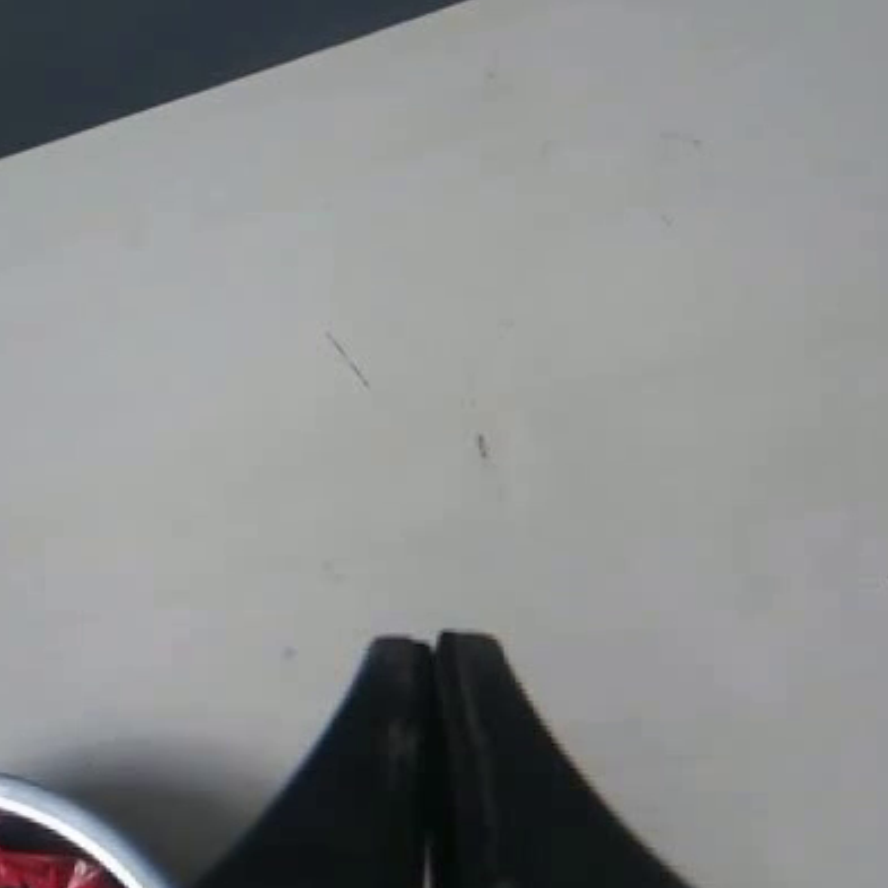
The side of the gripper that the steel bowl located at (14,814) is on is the left.
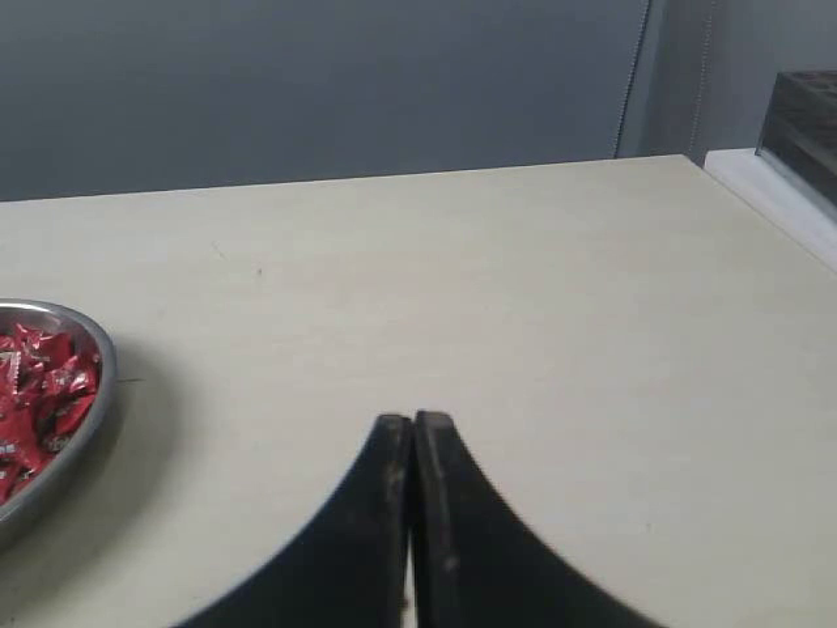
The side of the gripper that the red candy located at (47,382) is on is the left.
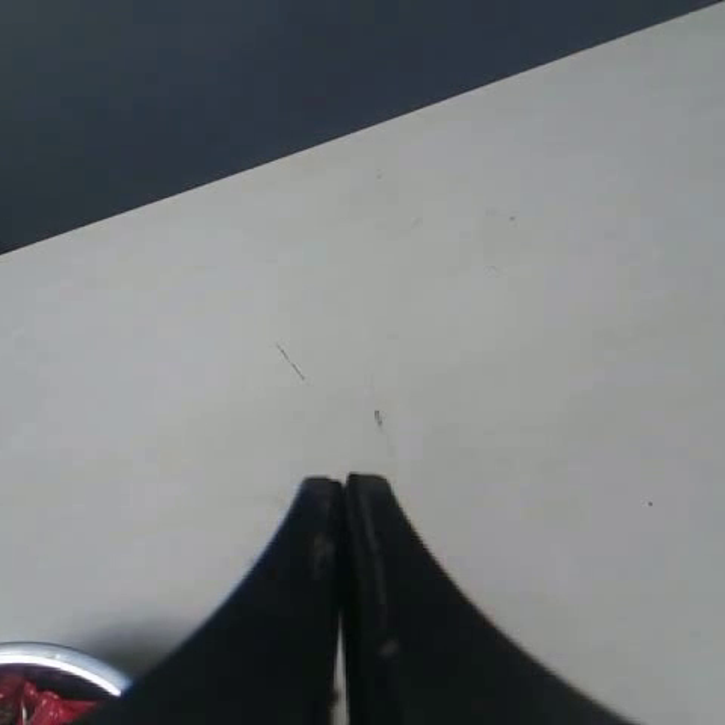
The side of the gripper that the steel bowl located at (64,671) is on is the left.
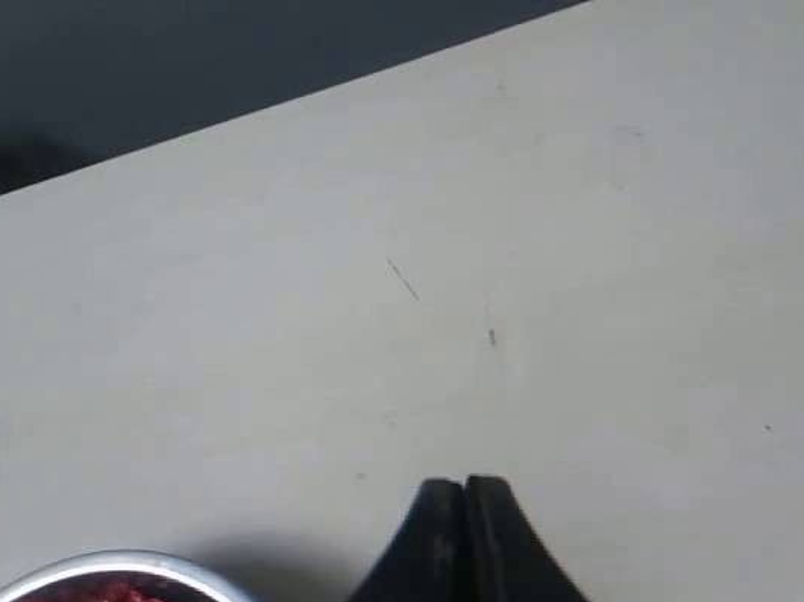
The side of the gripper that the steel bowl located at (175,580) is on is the left.
